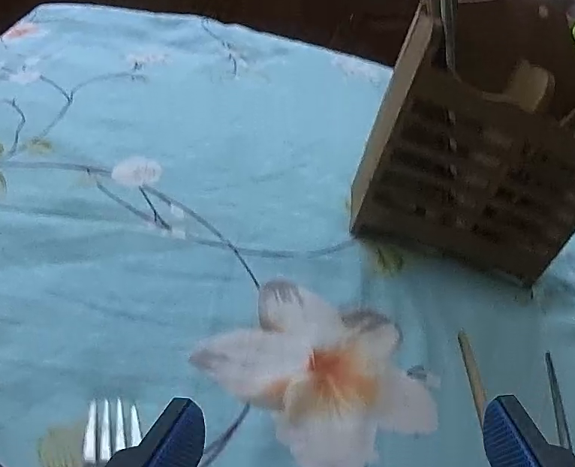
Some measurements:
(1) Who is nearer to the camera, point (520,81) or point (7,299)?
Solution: Point (7,299).
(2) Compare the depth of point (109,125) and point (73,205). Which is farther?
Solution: Point (109,125).
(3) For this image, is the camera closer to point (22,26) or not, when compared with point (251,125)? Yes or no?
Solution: No.
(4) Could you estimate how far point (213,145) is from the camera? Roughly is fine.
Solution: 323 mm.
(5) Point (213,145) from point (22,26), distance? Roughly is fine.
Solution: 322 mm.
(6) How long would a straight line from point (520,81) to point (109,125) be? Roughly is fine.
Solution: 275 mm.
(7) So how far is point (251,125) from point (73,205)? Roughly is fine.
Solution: 162 mm.
